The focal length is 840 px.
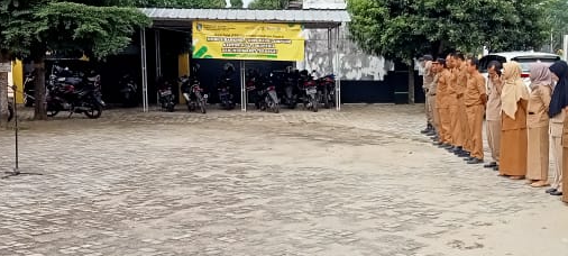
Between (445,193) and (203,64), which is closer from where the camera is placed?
(445,193)

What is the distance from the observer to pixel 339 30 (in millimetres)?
24742

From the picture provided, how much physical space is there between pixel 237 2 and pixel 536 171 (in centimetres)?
5255

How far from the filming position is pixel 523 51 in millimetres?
21831

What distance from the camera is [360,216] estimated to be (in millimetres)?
8047

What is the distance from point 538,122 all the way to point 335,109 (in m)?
13.4

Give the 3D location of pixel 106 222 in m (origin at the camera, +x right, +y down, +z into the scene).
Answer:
(-1.64, 0.88, 7.90)

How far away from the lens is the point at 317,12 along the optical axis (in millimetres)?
22448

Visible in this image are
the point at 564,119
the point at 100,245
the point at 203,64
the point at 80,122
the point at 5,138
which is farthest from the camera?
the point at 203,64

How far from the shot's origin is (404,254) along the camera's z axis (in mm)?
6494

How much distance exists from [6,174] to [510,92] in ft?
21.2

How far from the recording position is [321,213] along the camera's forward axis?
8.19 meters

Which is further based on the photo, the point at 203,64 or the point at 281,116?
the point at 203,64

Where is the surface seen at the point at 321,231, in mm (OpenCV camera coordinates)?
(335, 917, 7366)

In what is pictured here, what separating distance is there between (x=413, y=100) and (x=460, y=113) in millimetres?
12224

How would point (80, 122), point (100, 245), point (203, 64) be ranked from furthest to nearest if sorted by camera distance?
point (203, 64) > point (80, 122) > point (100, 245)

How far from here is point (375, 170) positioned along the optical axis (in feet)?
37.3

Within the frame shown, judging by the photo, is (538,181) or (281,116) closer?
(538,181)

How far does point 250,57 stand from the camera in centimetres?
2130

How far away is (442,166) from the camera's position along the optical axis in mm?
11729

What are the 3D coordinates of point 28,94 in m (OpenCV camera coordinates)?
(-6.63, -0.85, 22.60)

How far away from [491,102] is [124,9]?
8627 mm

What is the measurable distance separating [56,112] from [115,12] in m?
4.56
